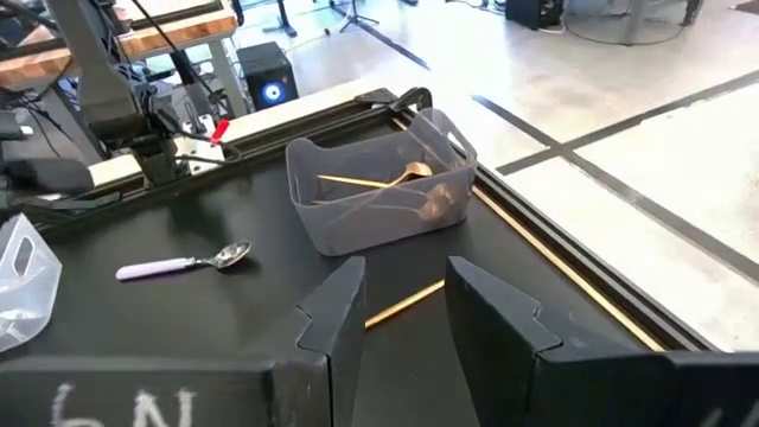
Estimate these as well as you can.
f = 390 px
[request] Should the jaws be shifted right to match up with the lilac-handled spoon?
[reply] No
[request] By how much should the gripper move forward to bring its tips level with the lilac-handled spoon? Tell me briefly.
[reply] 0.295 metres more.
